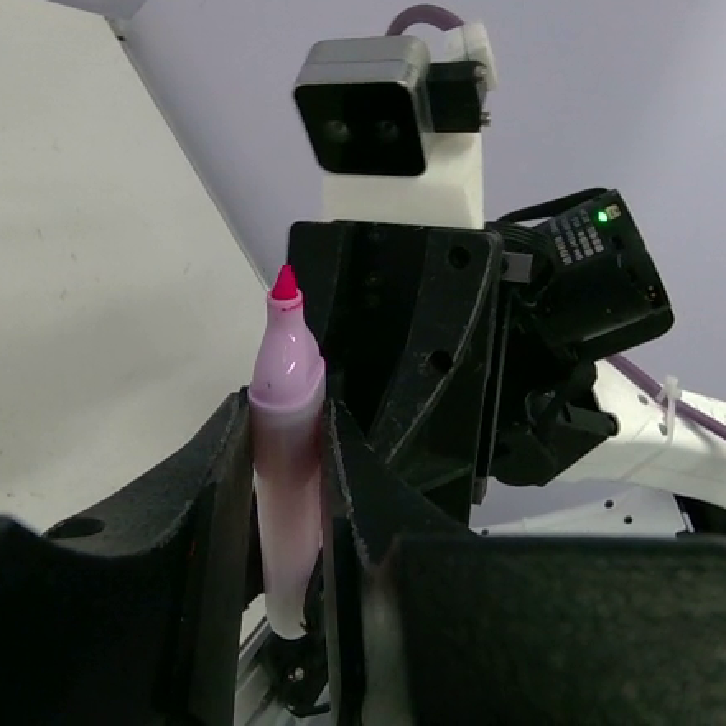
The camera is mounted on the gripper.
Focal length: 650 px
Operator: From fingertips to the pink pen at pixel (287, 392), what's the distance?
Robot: Approx. 18 mm.
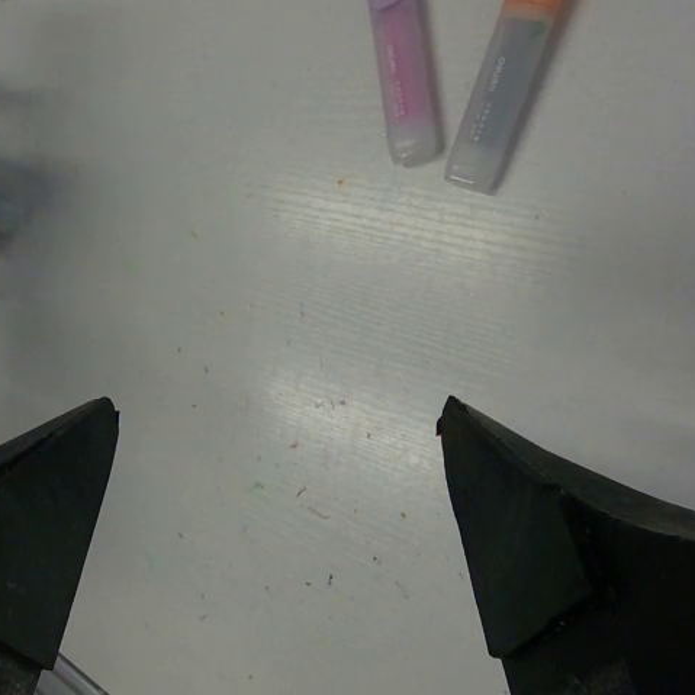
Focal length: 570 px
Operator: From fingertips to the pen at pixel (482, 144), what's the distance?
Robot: Approx. 181 mm.
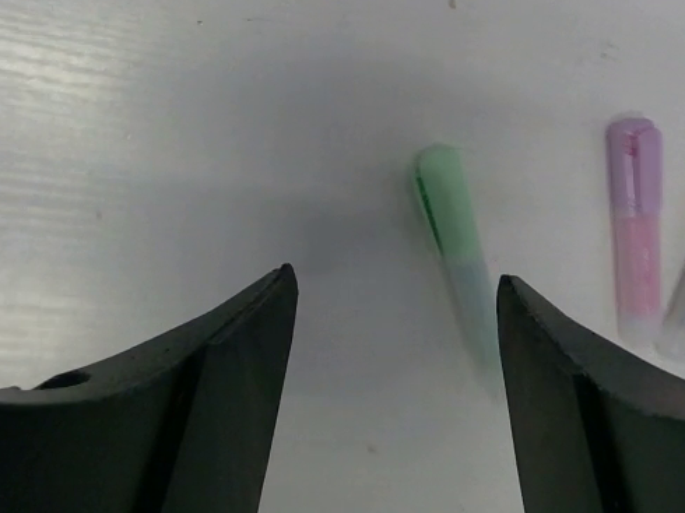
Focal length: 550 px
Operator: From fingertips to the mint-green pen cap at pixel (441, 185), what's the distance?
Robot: Approx. 84 mm.
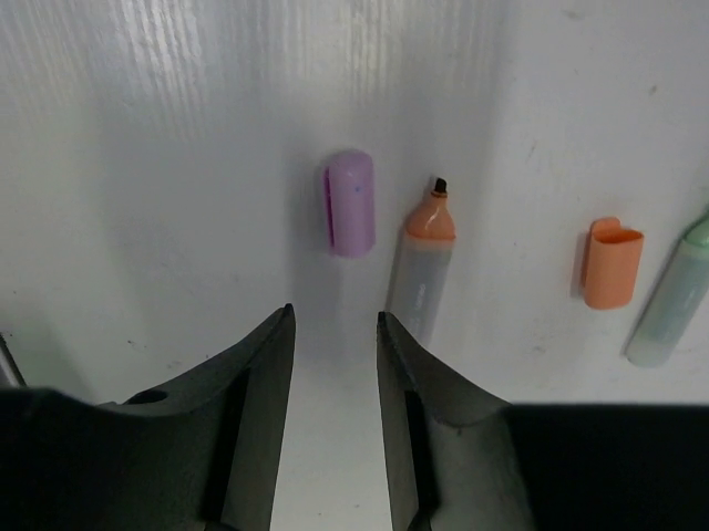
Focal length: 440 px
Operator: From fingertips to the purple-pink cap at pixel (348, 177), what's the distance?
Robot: Approx. 55 mm.
